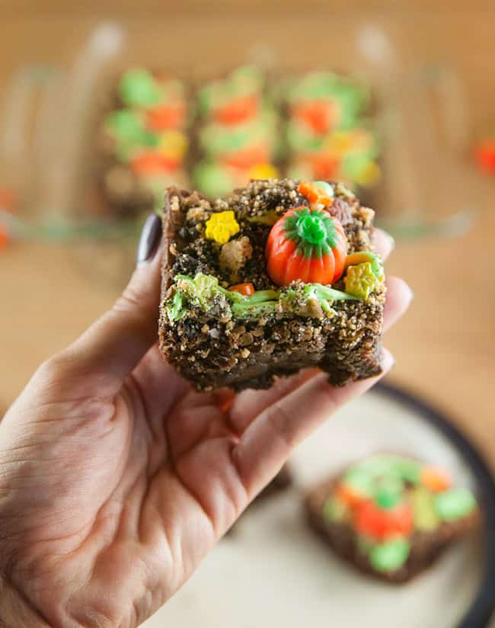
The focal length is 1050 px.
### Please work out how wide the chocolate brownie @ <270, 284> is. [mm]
Roughly 54 millimeters

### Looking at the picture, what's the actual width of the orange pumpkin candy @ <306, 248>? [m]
Roughly 0.020 meters

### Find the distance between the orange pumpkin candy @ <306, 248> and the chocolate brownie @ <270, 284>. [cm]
Roughly 1.6 centimeters

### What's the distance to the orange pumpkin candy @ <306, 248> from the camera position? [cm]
Roughly 25.3 centimeters

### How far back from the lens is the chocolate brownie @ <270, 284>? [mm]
Roughly 263 millimeters

